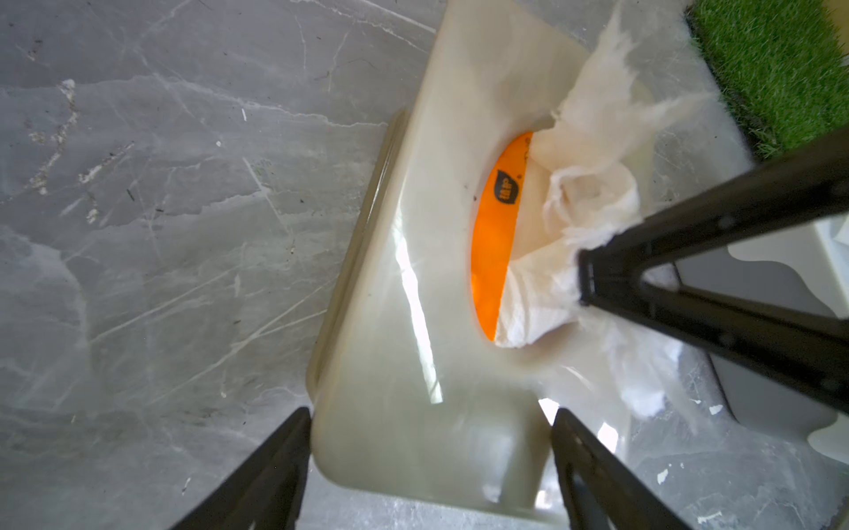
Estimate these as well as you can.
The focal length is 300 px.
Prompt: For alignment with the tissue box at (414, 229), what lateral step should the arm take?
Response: 4mm to the left or so.

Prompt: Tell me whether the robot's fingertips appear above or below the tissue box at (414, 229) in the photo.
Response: In the photo, the robot's fingertips are below the tissue box at (414, 229).

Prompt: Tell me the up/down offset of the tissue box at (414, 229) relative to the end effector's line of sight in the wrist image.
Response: That's 54mm up, gripper frame.

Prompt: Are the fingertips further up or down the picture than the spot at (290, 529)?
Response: The fingertips are further up in the picture.

